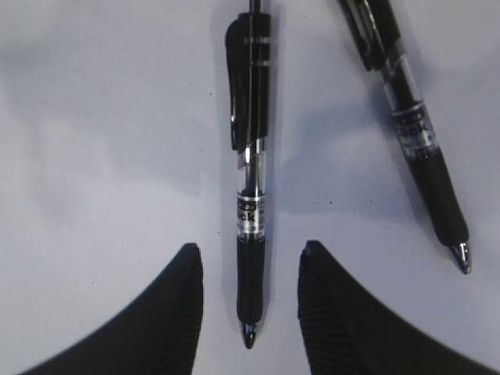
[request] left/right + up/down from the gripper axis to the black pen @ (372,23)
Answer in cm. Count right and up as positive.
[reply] (+4.2, +6.5)
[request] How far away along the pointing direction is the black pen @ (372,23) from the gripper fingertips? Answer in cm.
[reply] 3.7
